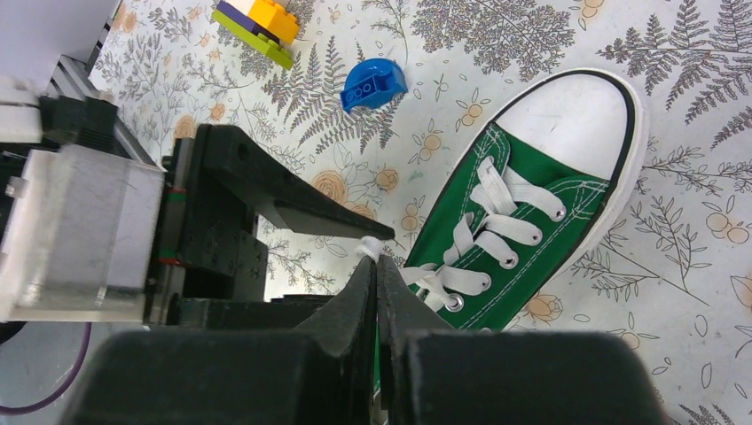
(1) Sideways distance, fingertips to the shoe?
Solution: right 7.8 cm
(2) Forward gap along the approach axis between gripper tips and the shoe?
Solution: 4.9 cm
